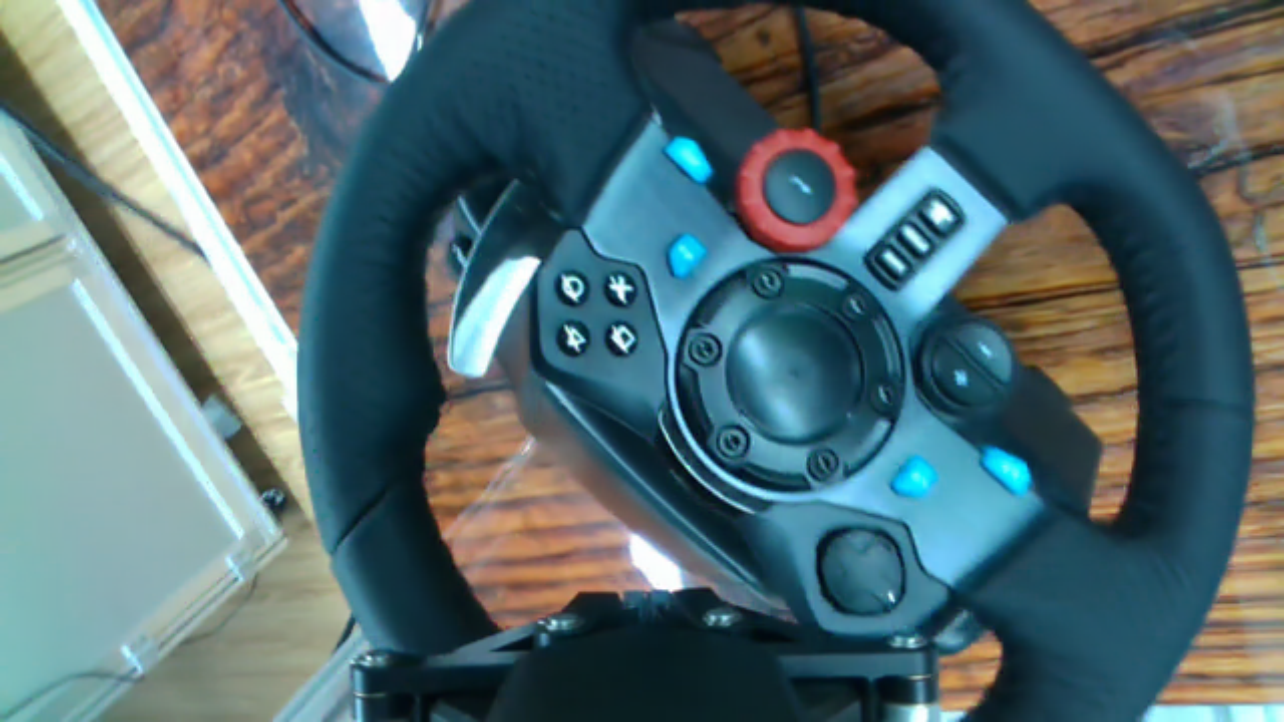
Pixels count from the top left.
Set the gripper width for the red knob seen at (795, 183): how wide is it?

0.036 m

